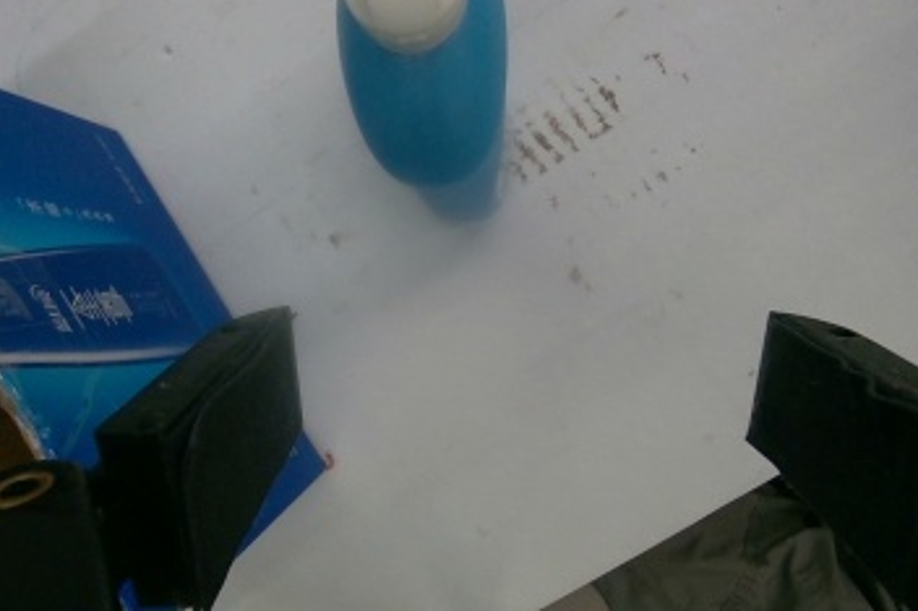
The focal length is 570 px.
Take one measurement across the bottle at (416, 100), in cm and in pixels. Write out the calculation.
True span ≈ 4.8 cm
Opposite edges: (350, 100), (504, 100)
Span in pixels = 504 - 350 = 154 px
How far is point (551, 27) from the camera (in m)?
0.326
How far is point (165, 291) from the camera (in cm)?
29.7
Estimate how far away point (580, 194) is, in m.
0.329
